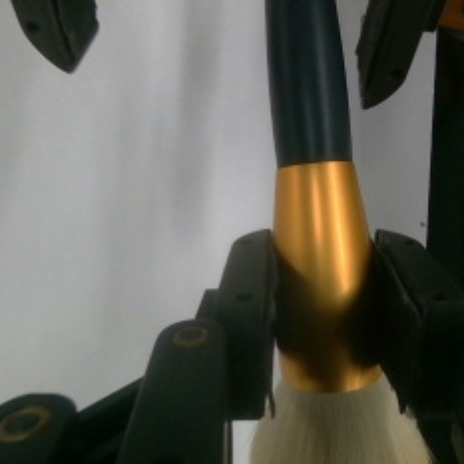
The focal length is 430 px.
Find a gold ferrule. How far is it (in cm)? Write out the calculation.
Position in the image: (321, 233)
Edge pixels: (316, 164), (330, 391)
Apparent size = √((330 - 316)² + (391 - 164)²) = 227 px
Real size ≈ 4.2 cm
Distance = focal length · real size / apparent size = 430 · 4.2 / 227 = 8.0 cm
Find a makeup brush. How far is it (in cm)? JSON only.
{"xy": [339, 433], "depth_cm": 7.8}
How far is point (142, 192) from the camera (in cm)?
18.0
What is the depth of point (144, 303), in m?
0.173
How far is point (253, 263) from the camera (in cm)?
8.0
